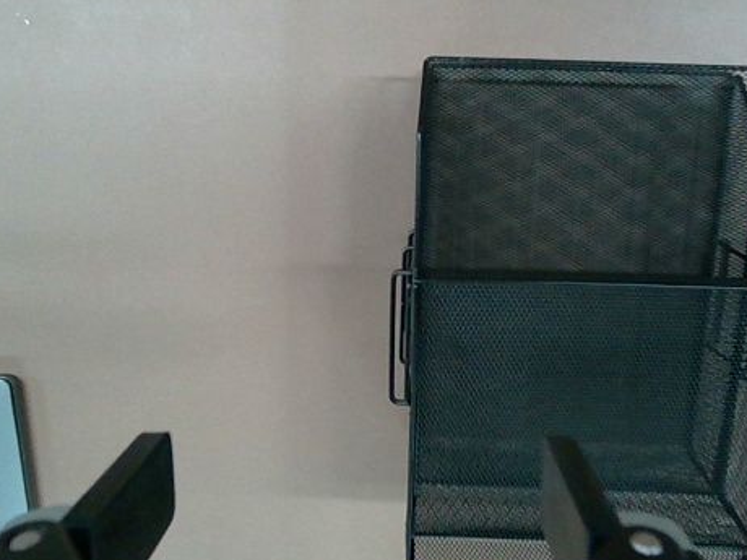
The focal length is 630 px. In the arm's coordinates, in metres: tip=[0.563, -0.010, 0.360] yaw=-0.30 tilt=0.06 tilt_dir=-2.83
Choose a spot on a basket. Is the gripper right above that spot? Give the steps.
Basket: pixel (528, 327)
Going straight down, the gripper lands at: (407, 230)
Gap right in the picture ≈ 0.101 m
Gap up in the picture ≈ -0.084 m
Picture right, in the arm's axes = (cos(yaw), sin(yaw)) = (cos(-0.30), sin(-0.30)) = (0.955, -0.296)
Picture up, in the arm's axes = (-sin(yaw), cos(yaw)) = (0.296, 0.955)
Move = gap right * picture right + gap up * picture up = 0.101 * (0.955, -0.296) + (-0.084) * (0.296, 0.955) = (0.072, -0.110) m
Target = tip + move = (0.563, -0.010) + (0.072, -0.110) = (0.635, -0.120) m
Length of the move = sqrt(0.072^2 + (-0.110)^2) = 0.131 m
Lined up (within 0.02 m)? 0.131 >= 0.02, so no
